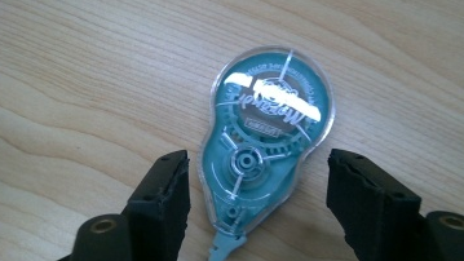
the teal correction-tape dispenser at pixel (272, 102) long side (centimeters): 7.7
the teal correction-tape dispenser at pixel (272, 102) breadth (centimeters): 4.1
